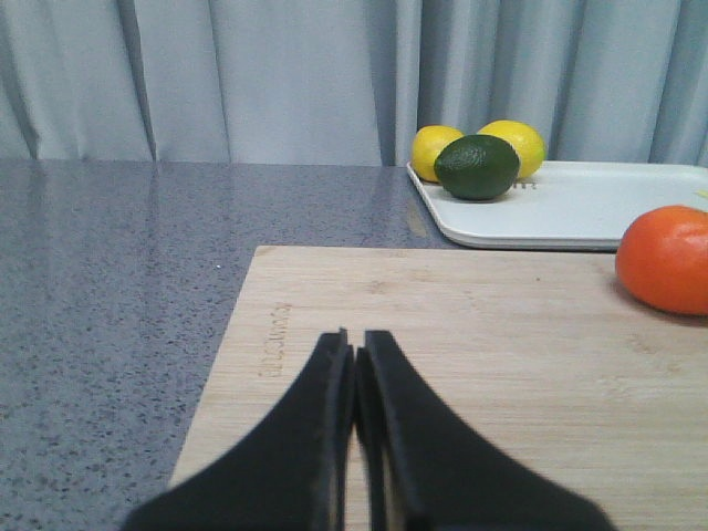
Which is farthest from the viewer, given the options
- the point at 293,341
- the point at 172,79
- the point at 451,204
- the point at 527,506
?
the point at 172,79

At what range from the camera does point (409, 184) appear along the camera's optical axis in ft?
2.00

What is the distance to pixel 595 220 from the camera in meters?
0.51

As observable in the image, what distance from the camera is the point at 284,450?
0.07m

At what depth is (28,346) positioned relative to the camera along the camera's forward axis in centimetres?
28.1

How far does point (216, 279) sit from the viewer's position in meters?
0.36

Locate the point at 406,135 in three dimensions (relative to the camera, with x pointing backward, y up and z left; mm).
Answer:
(-678, 132, -64)

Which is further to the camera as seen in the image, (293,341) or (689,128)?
(689,128)

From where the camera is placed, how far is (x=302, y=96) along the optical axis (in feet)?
2.12

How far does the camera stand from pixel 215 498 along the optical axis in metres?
0.06

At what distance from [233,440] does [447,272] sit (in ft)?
0.63

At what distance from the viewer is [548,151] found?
724 mm

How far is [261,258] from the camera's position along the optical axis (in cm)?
35.9

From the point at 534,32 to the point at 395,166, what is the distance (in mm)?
233

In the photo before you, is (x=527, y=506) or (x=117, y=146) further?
(x=117, y=146)

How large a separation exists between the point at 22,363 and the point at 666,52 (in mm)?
733

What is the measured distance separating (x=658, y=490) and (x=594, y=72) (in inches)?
24.59

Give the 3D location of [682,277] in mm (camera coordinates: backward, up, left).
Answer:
(-290, -19, -174)

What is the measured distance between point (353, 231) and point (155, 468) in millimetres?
280

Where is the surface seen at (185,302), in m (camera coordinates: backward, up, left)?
(-0.333, -0.038, 0.104)

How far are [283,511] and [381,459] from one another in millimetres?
31

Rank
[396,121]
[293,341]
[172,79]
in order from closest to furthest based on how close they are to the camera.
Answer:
[293,341] < [172,79] < [396,121]

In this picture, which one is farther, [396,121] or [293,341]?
[396,121]
